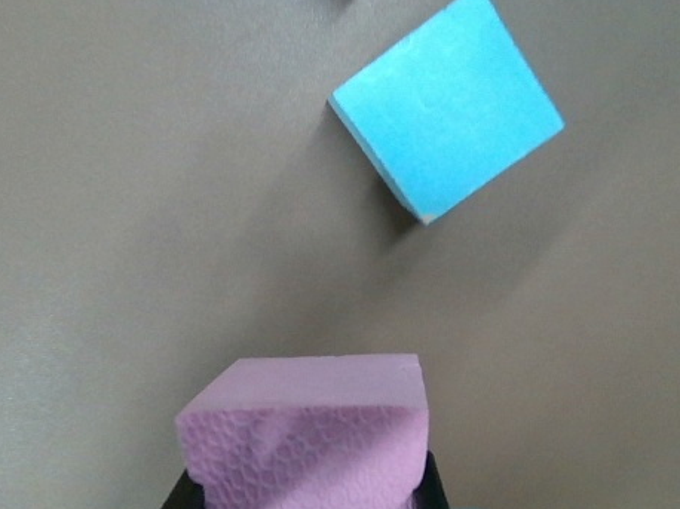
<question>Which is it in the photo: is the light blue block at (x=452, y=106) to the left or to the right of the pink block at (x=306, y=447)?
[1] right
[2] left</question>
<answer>1</answer>
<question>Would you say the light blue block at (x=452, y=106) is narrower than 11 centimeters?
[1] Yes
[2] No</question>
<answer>1</answer>
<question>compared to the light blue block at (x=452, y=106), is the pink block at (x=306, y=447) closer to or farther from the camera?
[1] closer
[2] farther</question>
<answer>1</answer>
